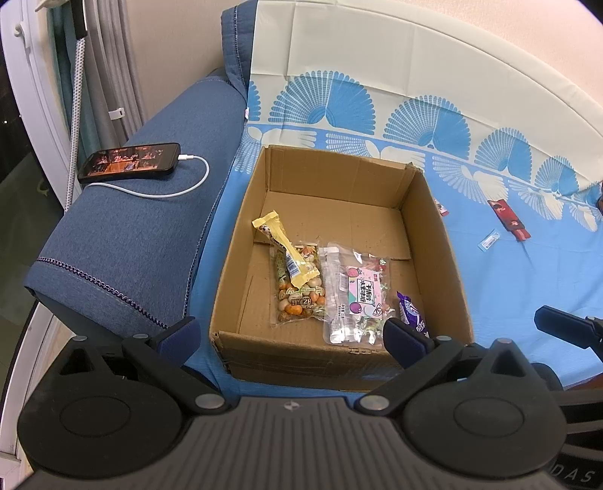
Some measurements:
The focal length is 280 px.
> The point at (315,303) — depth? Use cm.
about 36.0 cm
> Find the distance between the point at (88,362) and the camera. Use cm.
about 7.1 cm
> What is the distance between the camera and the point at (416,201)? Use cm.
about 45.2 cm
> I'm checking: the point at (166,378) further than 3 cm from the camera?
yep
